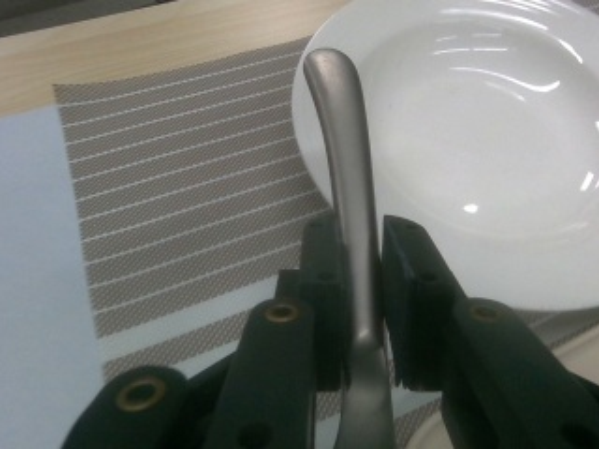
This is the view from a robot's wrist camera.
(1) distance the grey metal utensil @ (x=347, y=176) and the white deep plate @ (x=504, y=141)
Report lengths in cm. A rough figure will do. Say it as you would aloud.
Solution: Seventeen centimetres.
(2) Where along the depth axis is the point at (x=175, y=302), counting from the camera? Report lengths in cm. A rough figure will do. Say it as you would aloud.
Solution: Nineteen centimetres.
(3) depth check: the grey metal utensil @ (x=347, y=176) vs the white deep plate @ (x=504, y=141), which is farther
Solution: The white deep plate.
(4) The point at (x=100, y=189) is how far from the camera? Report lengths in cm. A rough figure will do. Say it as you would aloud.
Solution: Twenty-two centimetres.
